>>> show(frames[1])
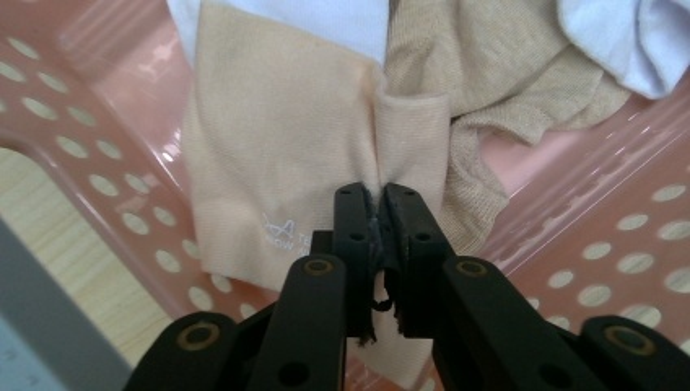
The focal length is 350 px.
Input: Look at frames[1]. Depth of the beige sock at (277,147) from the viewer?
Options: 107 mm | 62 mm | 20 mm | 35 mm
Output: 107 mm
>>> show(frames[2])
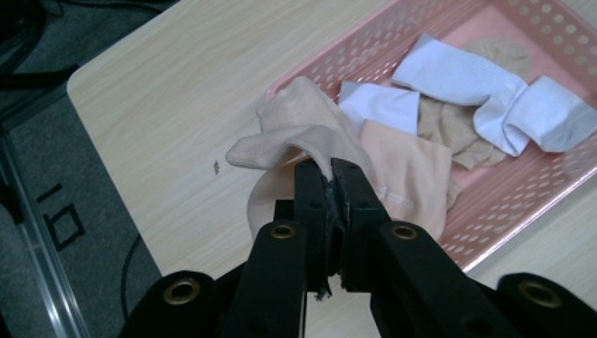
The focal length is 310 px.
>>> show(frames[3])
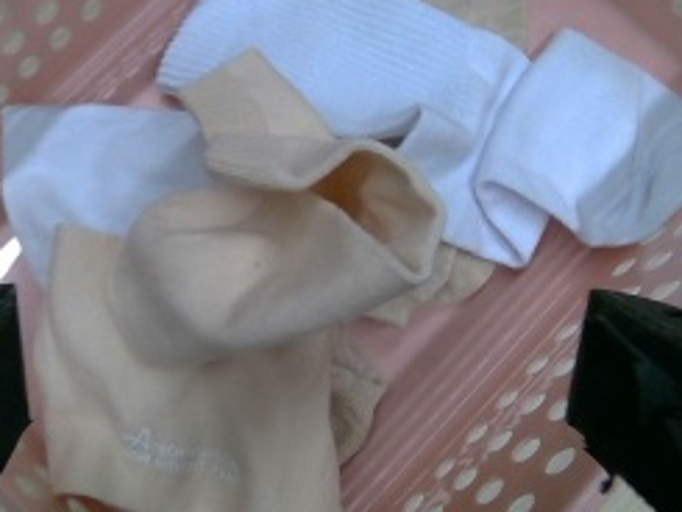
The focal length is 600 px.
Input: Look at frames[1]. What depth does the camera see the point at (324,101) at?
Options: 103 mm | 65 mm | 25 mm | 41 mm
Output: 103 mm
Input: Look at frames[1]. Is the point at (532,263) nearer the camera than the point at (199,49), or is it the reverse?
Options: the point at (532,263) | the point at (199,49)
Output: the point at (199,49)
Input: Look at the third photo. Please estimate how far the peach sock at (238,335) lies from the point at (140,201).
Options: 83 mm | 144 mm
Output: 83 mm
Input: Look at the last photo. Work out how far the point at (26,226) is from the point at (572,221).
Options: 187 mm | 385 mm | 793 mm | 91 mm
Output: 187 mm
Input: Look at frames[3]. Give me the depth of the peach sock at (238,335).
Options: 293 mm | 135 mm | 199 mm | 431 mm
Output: 135 mm
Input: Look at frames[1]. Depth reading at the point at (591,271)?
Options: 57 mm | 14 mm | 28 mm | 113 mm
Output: 113 mm
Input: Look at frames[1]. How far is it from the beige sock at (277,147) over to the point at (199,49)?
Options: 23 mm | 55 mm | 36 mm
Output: 36 mm
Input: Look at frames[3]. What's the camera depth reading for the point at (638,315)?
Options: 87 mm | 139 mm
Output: 87 mm
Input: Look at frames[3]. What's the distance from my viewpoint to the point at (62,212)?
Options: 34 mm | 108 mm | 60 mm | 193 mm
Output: 193 mm
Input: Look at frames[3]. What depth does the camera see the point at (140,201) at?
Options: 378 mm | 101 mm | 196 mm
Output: 196 mm
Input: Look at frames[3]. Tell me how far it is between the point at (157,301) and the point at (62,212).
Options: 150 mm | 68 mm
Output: 68 mm
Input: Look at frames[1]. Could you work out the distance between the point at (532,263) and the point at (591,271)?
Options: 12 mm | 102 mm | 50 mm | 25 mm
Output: 25 mm
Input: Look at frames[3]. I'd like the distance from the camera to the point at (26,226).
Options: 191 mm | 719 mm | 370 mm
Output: 191 mm
